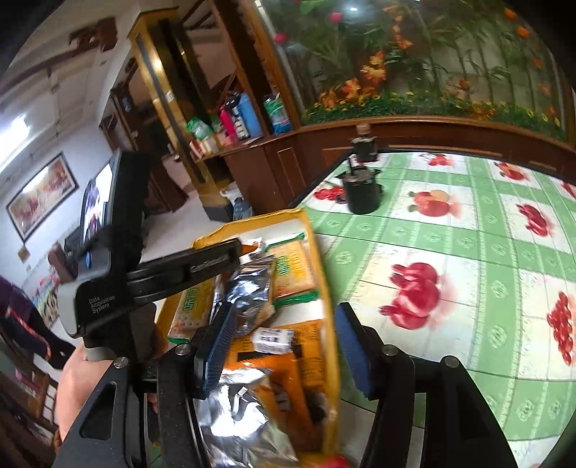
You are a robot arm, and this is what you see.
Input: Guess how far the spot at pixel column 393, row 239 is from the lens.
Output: Its depth is about 26.8 centimeters.
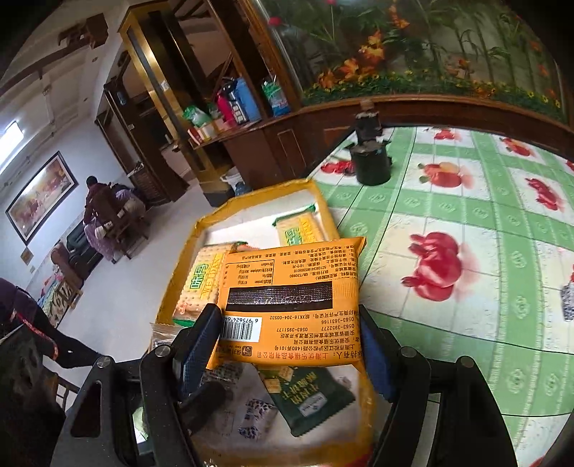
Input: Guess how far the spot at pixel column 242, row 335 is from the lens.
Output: Its depth is about 11.1 centimeters.
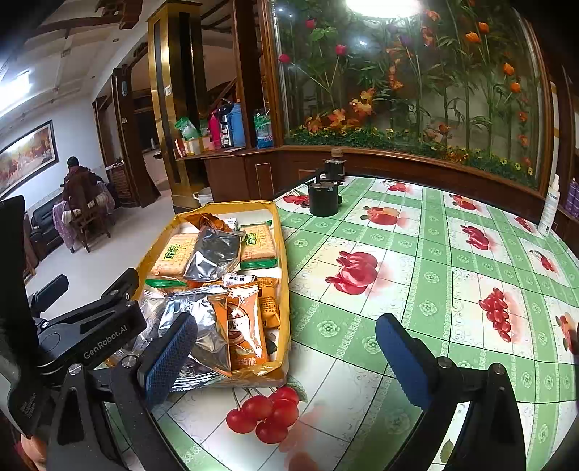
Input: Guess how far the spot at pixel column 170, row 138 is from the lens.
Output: Its depth is about 174.6 centimeters.
